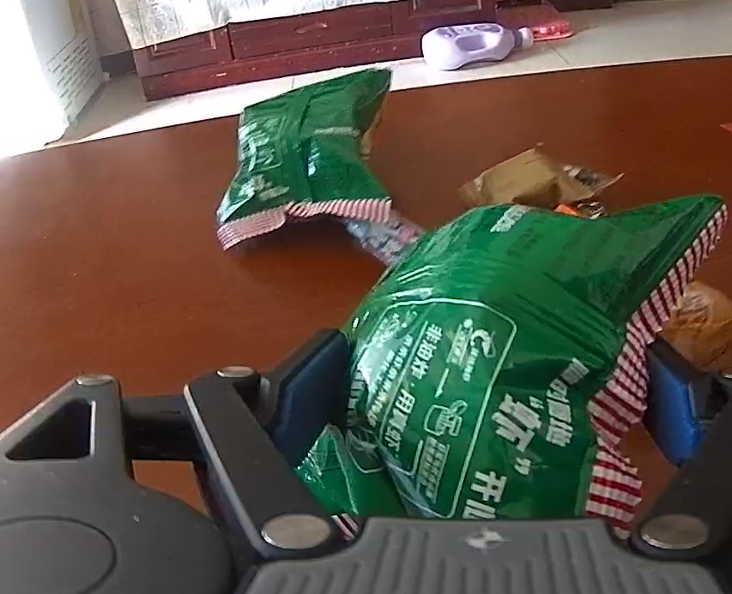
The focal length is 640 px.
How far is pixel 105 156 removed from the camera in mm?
544

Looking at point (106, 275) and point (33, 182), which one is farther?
point (33, 182)

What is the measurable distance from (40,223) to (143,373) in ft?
0.746

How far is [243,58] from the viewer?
1878mm

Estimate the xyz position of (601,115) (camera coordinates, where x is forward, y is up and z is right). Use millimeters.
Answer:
(455, 142, 186)

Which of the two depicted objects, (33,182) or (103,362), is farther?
(33,182)

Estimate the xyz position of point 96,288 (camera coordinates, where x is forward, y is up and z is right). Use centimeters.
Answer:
(38.5, -0.1, -17.7)

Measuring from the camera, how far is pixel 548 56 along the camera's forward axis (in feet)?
5.782

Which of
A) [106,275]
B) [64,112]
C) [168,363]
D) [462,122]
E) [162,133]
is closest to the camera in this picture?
[168,363]

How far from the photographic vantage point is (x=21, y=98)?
1693mm

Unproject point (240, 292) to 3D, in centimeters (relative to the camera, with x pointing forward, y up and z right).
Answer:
(36.0, 0.1, -7.3)

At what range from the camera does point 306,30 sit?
1.823m

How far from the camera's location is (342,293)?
346 mm

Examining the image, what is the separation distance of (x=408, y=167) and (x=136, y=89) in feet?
6.412

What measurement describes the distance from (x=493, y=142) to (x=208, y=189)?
219 millimetres

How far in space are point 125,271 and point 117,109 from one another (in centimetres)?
179.7

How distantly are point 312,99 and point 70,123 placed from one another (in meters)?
1.824

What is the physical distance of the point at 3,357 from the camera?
343mm

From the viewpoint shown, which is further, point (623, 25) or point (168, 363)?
point (623, 25)

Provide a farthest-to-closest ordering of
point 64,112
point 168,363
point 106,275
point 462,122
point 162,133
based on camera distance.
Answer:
point 64,112 > point 162,133 > point 462,122 > point 106,275 > point 168,363

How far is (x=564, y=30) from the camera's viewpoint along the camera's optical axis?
1875mm

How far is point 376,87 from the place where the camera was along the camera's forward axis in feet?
1.311

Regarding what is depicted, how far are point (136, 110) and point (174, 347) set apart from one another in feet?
5.963
